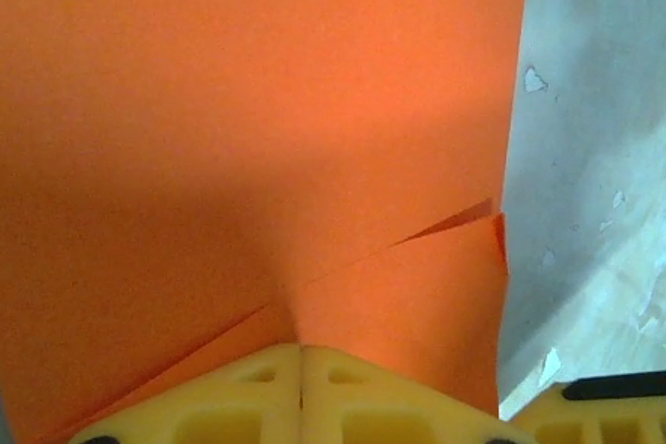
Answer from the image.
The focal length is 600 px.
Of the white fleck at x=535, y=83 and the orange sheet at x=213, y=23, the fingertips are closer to the orange sheet.
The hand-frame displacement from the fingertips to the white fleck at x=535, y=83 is 5.2 cm to the right, 3.0 cm up and 5.7 cm forward.
